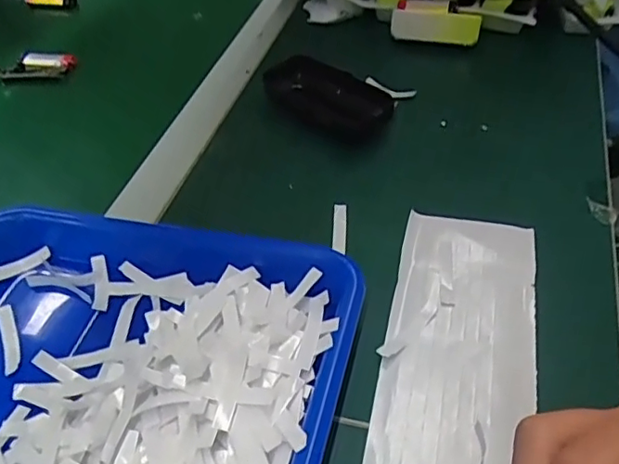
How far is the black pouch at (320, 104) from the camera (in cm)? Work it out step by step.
Opposite edges: (268, 69), (384, 126)
Physical span ≈ 10.2 cm
Apparent span = √((384 - 268)² + (126 - 69)²) = 129 px
Focal length ≈ 580 px
Depth = focal length × physical span / apparent span = 580 × 10.2 / 129 = 45.9 cm
